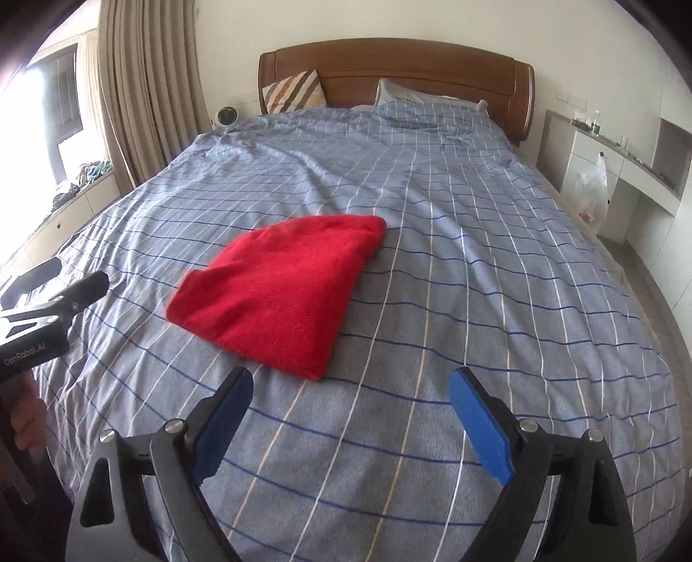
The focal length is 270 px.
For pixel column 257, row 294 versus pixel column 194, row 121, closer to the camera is pixel column 257, row 294.
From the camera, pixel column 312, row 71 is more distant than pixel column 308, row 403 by 102 cm.
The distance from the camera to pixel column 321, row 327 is 23 cm.
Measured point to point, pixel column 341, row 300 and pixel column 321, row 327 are 4 cm apart.
